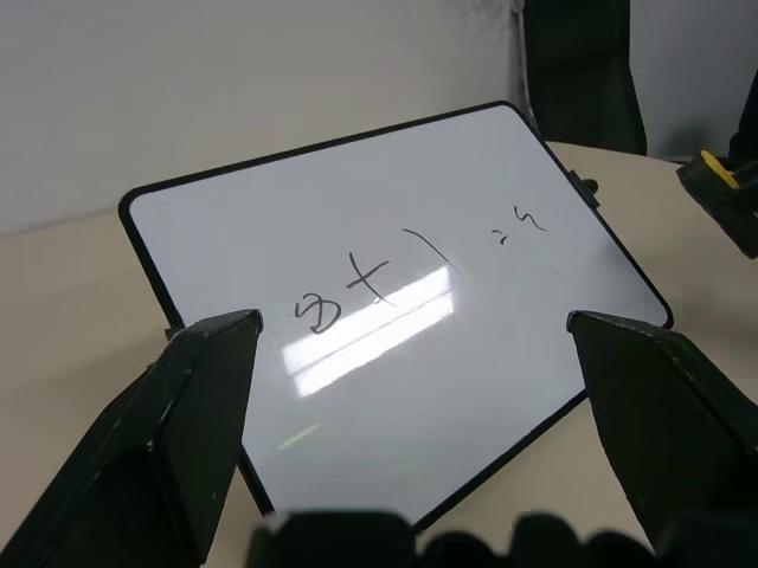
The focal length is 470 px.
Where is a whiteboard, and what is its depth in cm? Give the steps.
Pixel: (415, 259)
Opposite edges: (335, 140), (493, 467)
Apparent size = sqrt((493 - 335)^2 + (467 - 140)^2) = 363 px
Physical size ≈ 20.4 cm
Distance = focal length * physical size / apparent size = 470 * 20.4 / 363 = 26.4 cm
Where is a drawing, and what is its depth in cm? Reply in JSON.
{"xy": [320, 301], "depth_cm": 23.4}
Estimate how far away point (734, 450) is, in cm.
6.0
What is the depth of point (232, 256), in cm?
22.9
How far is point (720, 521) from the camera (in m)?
0.05
